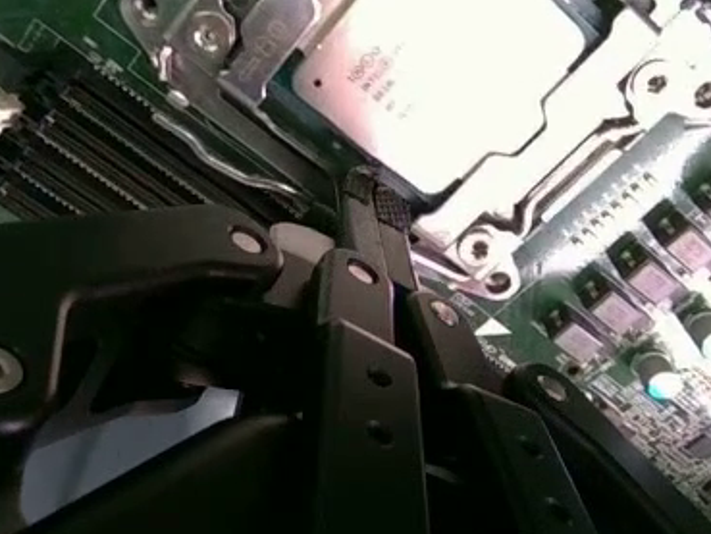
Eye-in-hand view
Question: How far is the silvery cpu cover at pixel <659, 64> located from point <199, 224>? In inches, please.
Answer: 3.6 inches

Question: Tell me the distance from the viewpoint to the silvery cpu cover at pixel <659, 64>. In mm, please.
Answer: 143 millimetres

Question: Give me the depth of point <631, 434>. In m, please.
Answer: 0.197 metres

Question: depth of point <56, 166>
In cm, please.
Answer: 15.3 centimetres

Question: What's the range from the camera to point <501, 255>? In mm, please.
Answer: 164 millimetres

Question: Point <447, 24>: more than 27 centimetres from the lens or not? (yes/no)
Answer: no

